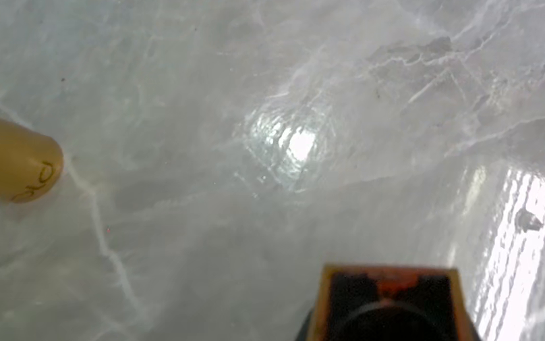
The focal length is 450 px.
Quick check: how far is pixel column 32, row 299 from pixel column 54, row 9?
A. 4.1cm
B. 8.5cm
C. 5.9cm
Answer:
B
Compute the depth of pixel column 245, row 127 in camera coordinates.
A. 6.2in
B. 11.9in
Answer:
A
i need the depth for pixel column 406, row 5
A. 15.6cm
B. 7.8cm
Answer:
A
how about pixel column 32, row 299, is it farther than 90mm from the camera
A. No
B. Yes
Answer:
B
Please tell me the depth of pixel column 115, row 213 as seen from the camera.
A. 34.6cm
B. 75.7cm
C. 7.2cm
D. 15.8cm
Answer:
D
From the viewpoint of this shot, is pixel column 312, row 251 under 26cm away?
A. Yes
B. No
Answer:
A
